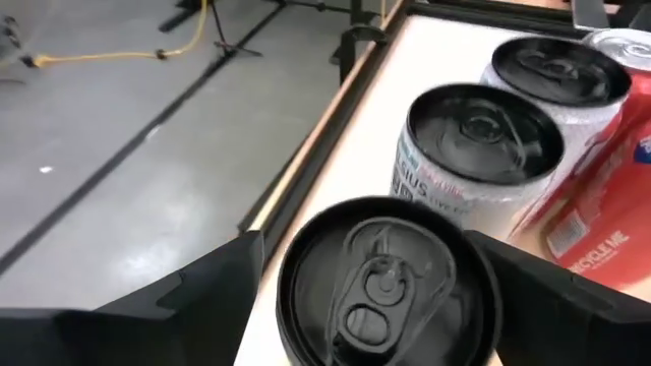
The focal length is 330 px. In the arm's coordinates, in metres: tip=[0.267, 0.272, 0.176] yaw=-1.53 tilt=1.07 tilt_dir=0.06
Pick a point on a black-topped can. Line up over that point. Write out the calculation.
Black-topped can: at (387, 285)
Going straight down, the gripper lands at: (358, 243)
Error right in the picture ≈ 0.005 m
Error up in the picture ≈ -0.022 m
Picture right, in the arm's axes = (cos(yaw), sin(yaw)) = (cos(-1.53), sin(-1.53)) = (0.041, -0.999)
Picture up, in the arm's axes = (-sin(yaw), cos(yaw)) = (0.999, 0.041)
Move = error right × picture right + error up × picture up = 0.005 × (0.041, -0.999) + (-0.022) × (0.999, 0.041) = (-0.022, -0.006) m
Target = tip + move = (0.267, 0.272) + (-0.022, -0.006) = (0.245, 0.266) m
Length of the move = √((-0.022)² + (-0.006)²) = 0.023 m
Lined up to begin with (within 0.02 m)? 0.023 ≥ 0.02, so no
